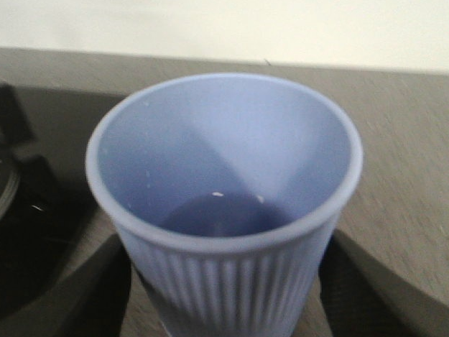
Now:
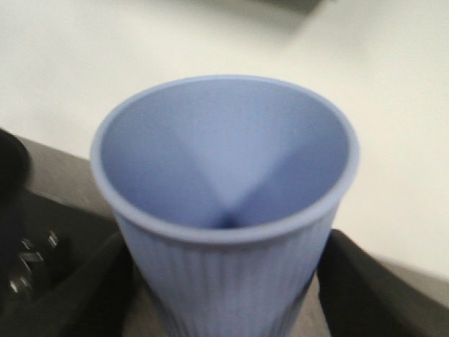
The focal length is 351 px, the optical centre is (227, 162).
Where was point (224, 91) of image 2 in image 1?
moved
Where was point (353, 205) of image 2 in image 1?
[387, 15]
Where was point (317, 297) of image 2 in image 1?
on the gripper
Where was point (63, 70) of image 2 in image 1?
out of view
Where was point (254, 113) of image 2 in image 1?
moved
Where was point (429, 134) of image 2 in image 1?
out of view
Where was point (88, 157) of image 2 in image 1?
[62, 48]
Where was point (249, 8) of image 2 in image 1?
out of view
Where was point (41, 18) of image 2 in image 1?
out of view
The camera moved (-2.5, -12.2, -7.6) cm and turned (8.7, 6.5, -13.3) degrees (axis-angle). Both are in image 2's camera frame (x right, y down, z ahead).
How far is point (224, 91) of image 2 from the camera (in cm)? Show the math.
Same point in image 1: it moved, so can't triangulate
Depth ≈ 16.0 cm
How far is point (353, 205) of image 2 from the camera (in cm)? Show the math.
Same point in image 1: (387, 15)
Lens distortion: small
With the camera's turn undone = (387, 15) rotated by (-8.7, -6.5, 13.3) degrees = (357, 111)
Disparity in y = 111 - 205 = -94 px
Pixels from centre = 111 - 162 = -51 px
Depth = (focal length × move down - pixels from centre × move ahead) / disparity = (351 × (-12.2) - (-51) × (-7.6)) / (-94) = (-4282.2 - 387.6) / (-94) = -4669.8 / (-94) = 49.7 cm
